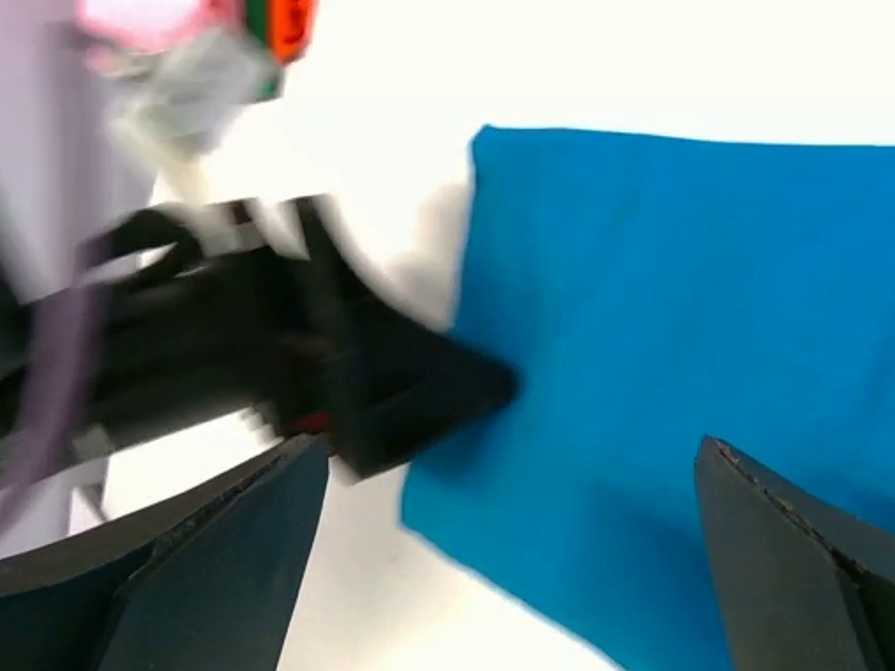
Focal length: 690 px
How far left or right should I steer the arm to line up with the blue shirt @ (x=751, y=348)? 8.3 centimetres to the right, more or less.
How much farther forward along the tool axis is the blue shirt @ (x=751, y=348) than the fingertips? 8.5 centimetres more.
